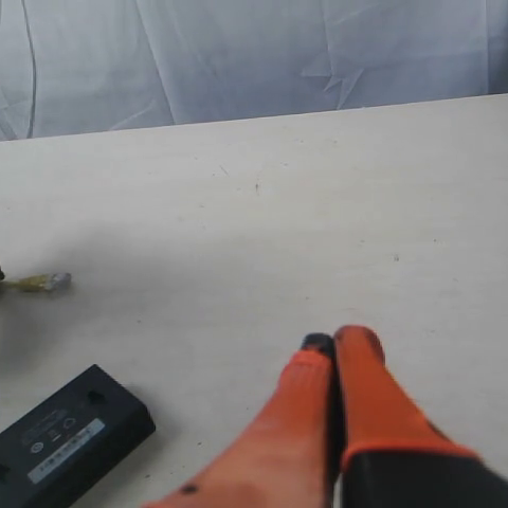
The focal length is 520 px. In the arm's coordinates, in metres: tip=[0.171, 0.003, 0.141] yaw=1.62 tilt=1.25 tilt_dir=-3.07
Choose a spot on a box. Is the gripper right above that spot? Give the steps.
Box: at (61, 440)
Where the gripper would land: below the picture
Error right in the picture ≈ -0.149 m
Error up in the picture ≈ 0.076 m
Picture right, in the arm's axes = (cos(yaw), sin(yaw)) = (cos(1.62), sin(1.62)) = (-0.049, 0.999)
Picture up, in the arm's axes = (-sin(yaw), cos(yaw)) = (-0.999, -0.049)
Move = error right × picture right + error up × picture up = -0.149 × (-0.049, 0.999) + 0.076 × (-0.999, -0.049) = (-0.069, -0.153) m
Target = tip + move = (0.171, 0.003) + (-0.069, -0.153) = (0.102, -0.150) m
Distance to move = √((-0.069)² + (-0.153)²) = 0.168 m
Lined up (within 0.02 m)? 0.168 ≥ 0.02, so no
